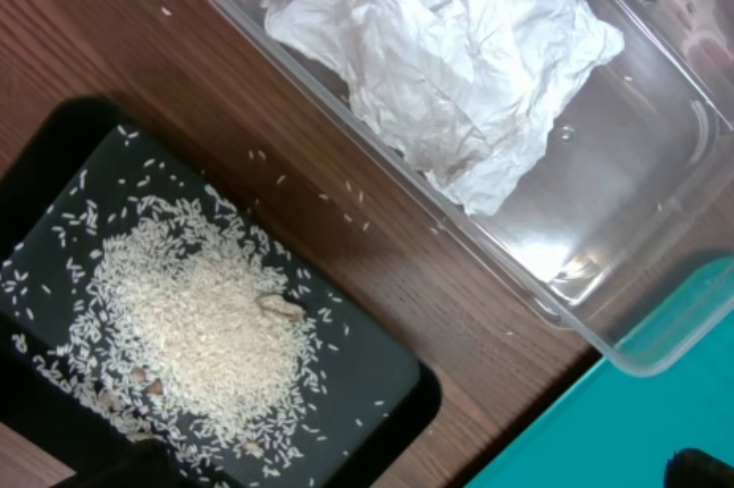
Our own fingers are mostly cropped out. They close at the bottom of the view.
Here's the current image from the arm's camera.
The Euclidean distance from the gripper fingertips to the black tray at <373, 395> is 26.2 cm.
